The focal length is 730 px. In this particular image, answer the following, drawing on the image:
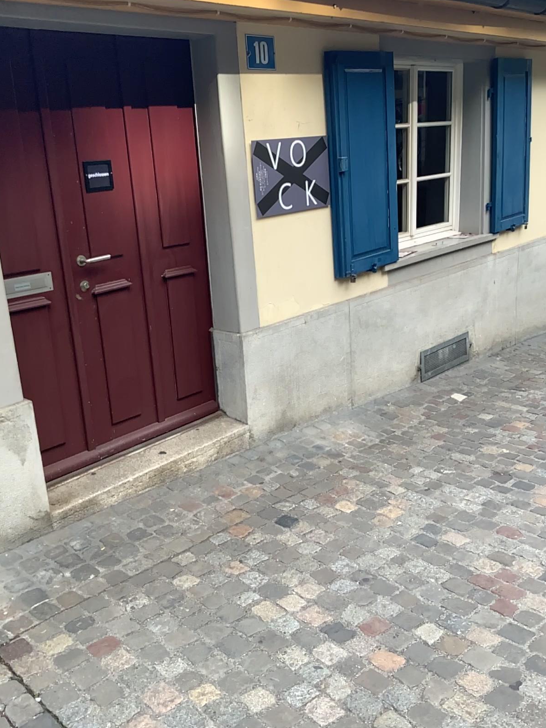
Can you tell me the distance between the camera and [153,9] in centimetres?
299

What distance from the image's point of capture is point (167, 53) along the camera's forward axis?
11.2ft

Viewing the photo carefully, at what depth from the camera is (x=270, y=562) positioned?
2.86 m

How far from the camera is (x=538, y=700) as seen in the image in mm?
2115

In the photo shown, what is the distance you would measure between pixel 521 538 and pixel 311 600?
96cm

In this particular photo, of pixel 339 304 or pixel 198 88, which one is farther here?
pixel 339 304

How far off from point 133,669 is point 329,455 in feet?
5.91

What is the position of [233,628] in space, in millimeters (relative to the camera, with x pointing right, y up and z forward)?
(-133, -875, 2466)

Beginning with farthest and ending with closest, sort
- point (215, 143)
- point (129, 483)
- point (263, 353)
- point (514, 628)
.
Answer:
point (263, 353) → point (215, 143) → point (129, 483) → point (514, 628)

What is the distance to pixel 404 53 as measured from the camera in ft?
15.5

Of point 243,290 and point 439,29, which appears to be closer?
point 243,290

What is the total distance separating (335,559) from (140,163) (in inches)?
78.2

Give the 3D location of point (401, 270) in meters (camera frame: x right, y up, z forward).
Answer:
(0.84, 0.62, 4.80)

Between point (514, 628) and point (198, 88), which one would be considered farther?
point (198, 88)

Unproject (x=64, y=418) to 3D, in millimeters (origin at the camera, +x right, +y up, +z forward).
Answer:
(-956, -248, 3388)

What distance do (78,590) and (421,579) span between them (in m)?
1.25

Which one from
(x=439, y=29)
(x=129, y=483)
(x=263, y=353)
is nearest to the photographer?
(x=129, y=483)

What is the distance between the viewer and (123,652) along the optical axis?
2354 mm

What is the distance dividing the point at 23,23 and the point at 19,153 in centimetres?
49

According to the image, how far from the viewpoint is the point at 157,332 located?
146 inches

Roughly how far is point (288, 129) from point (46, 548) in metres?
2.37

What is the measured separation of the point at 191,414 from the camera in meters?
3.95

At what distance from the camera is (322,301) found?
4245 millimetres
